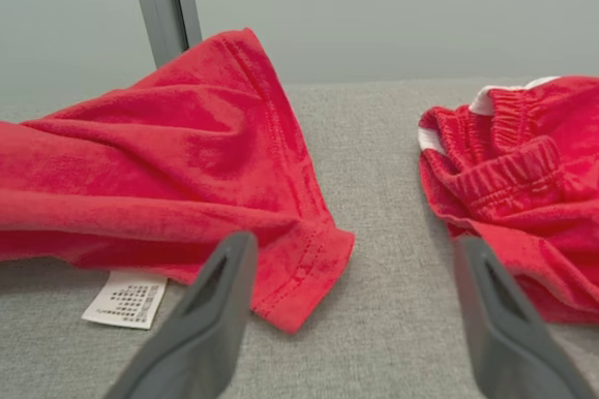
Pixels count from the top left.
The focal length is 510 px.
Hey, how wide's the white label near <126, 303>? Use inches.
1
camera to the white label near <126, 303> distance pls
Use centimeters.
20
